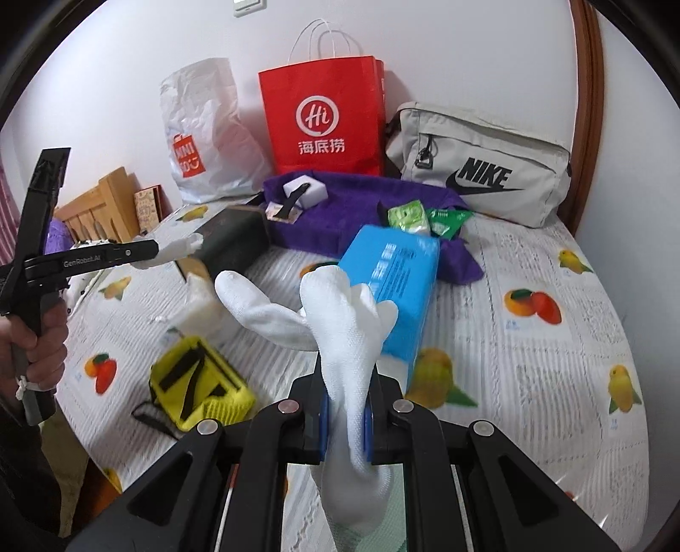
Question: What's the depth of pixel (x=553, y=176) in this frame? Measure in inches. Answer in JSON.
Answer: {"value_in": 12.8}

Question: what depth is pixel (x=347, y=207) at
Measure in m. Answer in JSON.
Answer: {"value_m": 0.436}

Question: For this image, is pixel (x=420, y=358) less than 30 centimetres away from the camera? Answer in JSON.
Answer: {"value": true}

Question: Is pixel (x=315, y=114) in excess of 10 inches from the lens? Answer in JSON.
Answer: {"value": true}

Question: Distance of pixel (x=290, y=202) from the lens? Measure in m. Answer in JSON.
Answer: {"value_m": 0.417}

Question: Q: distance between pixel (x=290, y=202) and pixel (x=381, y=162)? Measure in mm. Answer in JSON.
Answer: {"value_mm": 207}

